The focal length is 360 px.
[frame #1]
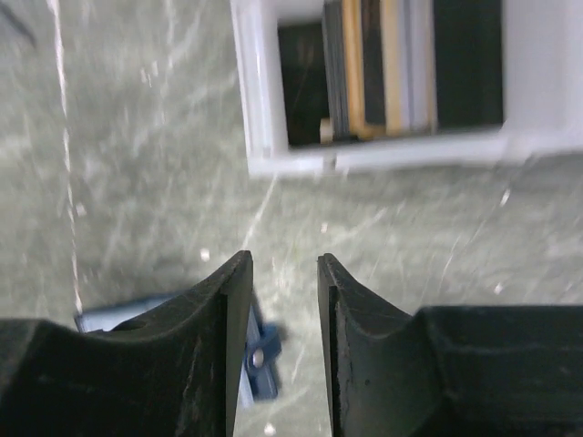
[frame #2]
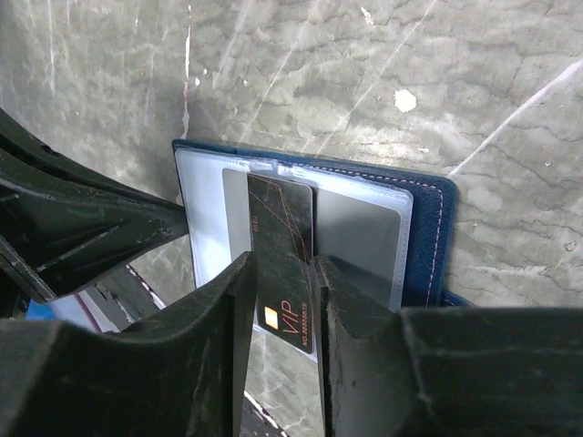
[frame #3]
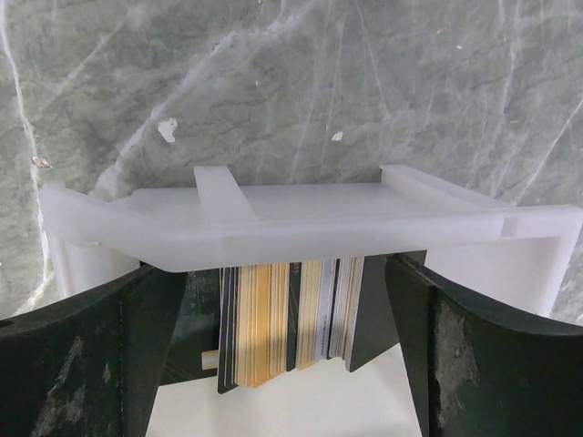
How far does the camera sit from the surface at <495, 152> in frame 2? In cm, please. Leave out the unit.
10.4
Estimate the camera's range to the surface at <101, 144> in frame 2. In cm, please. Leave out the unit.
28.4
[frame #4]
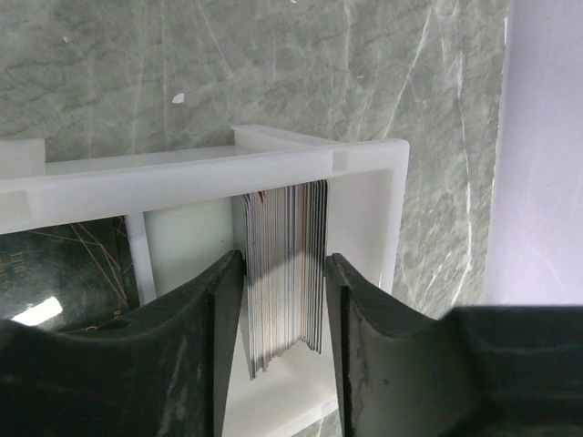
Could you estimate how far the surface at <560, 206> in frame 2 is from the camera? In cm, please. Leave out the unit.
9.7
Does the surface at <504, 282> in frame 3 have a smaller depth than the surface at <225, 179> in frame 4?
no
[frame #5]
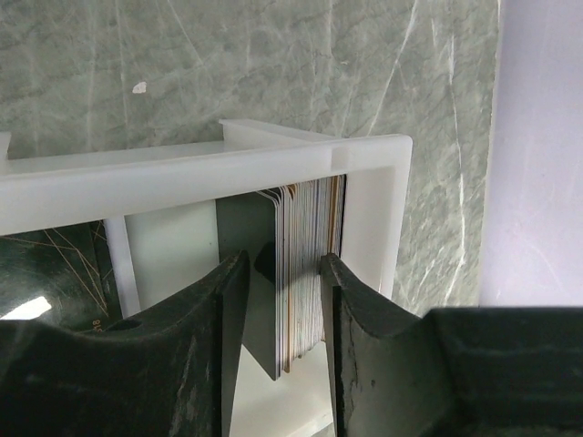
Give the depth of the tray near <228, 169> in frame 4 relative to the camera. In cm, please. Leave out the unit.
10.2
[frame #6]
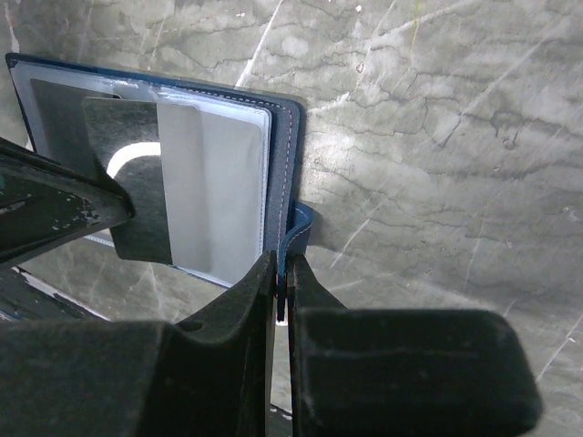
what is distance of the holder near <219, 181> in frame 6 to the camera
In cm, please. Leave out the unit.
15.9
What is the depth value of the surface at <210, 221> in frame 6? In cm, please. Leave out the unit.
17.2
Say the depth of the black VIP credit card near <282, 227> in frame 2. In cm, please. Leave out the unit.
16.3
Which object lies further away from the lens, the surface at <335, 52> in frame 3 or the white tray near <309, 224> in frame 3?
surface at <335, 52> in frame 3
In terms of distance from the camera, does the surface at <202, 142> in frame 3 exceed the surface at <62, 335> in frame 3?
yes
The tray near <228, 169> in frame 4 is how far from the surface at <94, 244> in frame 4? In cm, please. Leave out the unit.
9.3
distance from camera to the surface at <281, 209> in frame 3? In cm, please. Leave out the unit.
14.2
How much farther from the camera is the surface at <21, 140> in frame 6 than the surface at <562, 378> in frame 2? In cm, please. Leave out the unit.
18.2
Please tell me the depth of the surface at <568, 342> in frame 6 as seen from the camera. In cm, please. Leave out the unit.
13.8
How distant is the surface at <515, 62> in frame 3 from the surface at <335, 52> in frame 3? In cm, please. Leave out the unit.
10.3
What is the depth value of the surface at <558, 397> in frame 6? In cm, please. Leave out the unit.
14.9
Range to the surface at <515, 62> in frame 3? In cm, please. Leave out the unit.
18.8
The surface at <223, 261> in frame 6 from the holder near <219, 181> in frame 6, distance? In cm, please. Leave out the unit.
4.5
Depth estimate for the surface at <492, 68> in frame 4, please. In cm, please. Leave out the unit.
28.2
